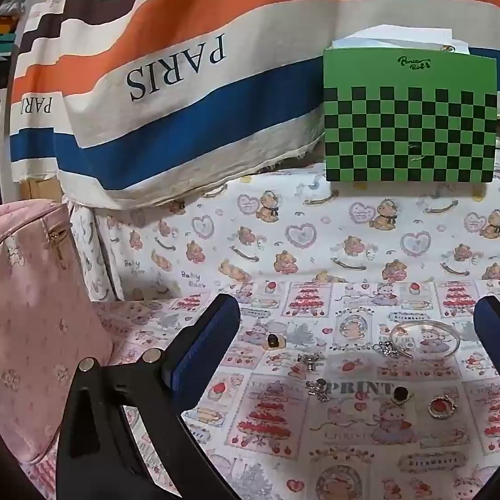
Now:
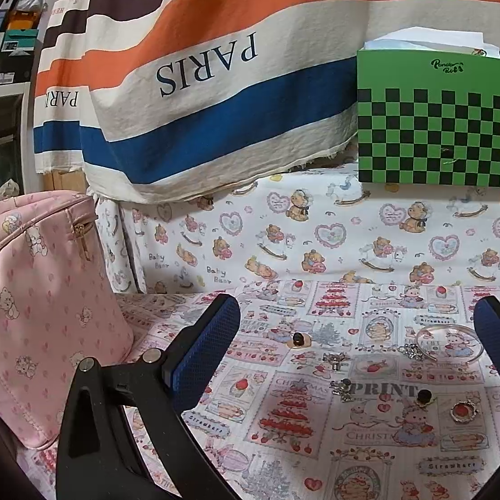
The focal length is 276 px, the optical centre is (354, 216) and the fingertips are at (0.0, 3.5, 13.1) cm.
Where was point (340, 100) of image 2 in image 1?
[308, 100]
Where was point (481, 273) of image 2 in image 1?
[454, 268]
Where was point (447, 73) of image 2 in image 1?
[414, 69]
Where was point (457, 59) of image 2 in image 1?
[425, 56]
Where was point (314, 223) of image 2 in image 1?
[284, 224]
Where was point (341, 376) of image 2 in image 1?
[316, 376]
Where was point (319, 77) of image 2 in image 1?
[287, 78]
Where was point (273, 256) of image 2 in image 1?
[246, 258]
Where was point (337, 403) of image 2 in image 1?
[314, 404]
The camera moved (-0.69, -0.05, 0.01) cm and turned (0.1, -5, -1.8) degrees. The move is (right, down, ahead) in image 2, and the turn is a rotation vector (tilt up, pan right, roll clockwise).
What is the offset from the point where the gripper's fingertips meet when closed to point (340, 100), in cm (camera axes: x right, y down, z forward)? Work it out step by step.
Match in image 1: (308, 100)
Lens distortion: small
With the camera's turn undone = (308, 100) rotated by (-0.1, 5, 1.8) degrees = (336, 101)
Disparity in x = 336 - 340 = -4 px, too small to triangulate
Estimated depth: about 30.9 cm
Right of the camera: about -1.7 cm
Down from the camera: about -13.8 cm
Offset = (right, down, depth) - fingertips = (-1.7, -13.8, 30.9) - (0.0, 3.5, 13.1) = (-1.7, -17.3, 17.8) cm
Between the fingers? no
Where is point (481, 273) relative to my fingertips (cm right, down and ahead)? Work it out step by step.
Match in image 1: (454, 268)
Lens distortion: too large to triangulate
Estimated depth: about 31.3 cm
Right of the camera: about 15.8 cm
Down from the camera: about 7.2 cm
Offset = (right, down, depth) - fingertips = (15.8, 7.2, 31.3) - (0.0, 3.5, 13.1) = (15.8, 3.7, 18.2) cm
Between the fingers? no
